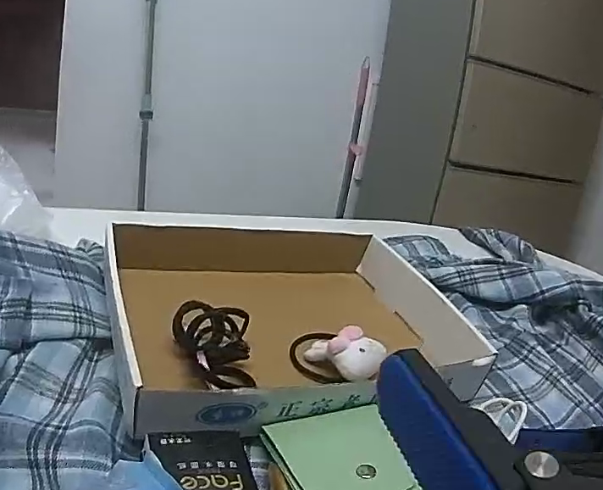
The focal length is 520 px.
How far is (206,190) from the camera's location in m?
1.529

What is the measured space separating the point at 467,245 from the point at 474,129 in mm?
610

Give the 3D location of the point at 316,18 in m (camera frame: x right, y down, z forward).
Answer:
(0.068, -0.649, 1.421)

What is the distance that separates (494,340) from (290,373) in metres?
0.207

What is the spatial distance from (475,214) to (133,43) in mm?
1008

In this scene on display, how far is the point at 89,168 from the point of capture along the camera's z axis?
1394mm

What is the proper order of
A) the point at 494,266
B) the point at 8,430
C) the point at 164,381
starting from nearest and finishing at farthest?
the point at 8,430
the point at 164,381
the point at 494,266

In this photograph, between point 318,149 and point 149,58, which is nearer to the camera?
point 149,58

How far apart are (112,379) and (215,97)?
1.258 meters

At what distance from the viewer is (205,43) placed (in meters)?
1.354

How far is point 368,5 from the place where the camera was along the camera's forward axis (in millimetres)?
1451

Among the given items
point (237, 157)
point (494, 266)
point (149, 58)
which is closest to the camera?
point (494, 266)

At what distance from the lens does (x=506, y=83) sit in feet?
3.737

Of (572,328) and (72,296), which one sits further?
(572,328)

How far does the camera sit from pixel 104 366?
0.291 meters

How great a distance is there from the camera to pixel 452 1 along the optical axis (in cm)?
114.7

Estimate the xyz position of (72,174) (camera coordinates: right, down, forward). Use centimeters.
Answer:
(-65.3, -20.2, 138.3)

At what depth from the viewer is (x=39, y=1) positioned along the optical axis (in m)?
3.200

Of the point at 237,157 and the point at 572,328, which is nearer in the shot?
the point at 572,328

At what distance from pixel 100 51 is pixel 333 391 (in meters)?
1.289

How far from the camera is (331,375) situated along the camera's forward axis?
0.341m

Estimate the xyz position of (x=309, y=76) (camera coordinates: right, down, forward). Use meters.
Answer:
(0.037, -0.490, 1.487)

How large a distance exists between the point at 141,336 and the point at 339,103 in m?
1.338
